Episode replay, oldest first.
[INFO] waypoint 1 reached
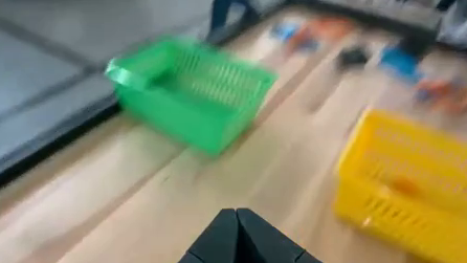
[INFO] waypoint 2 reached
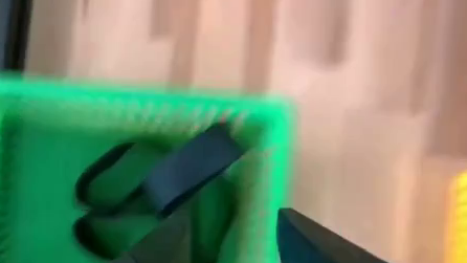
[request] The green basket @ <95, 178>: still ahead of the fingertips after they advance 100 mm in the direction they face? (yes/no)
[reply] no
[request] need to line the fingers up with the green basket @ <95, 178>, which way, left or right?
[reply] left
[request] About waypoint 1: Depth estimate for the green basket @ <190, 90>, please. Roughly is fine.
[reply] ~431 mm
